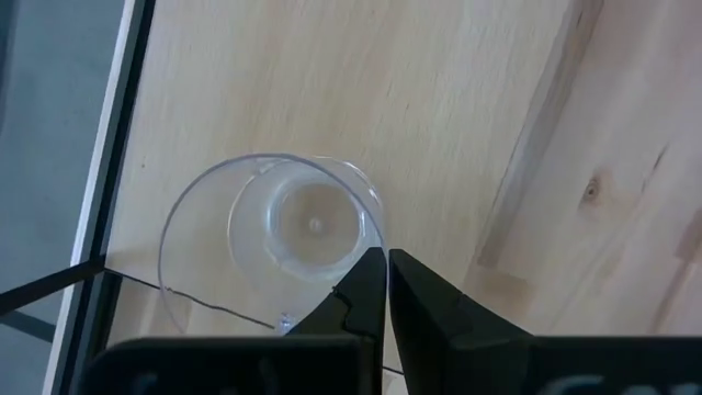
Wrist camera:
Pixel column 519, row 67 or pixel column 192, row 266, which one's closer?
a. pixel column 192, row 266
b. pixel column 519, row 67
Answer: b
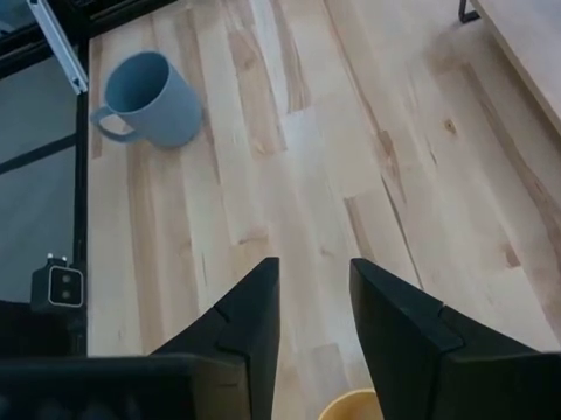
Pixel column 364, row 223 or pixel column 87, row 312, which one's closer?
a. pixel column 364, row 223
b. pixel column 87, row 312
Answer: a
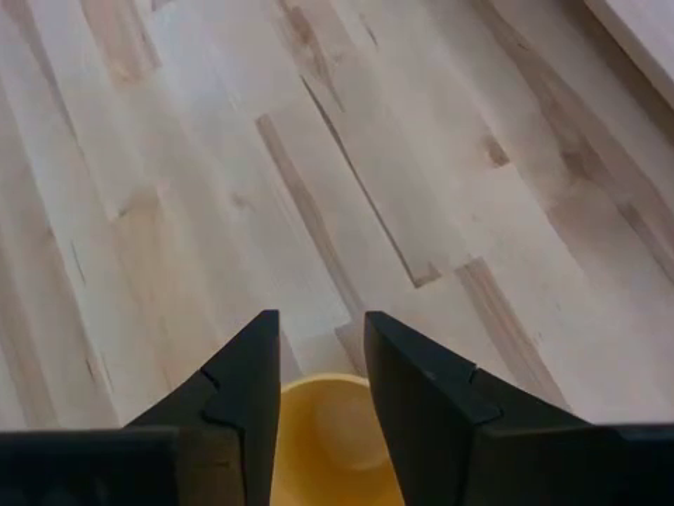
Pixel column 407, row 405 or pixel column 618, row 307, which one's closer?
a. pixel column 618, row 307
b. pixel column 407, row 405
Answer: b
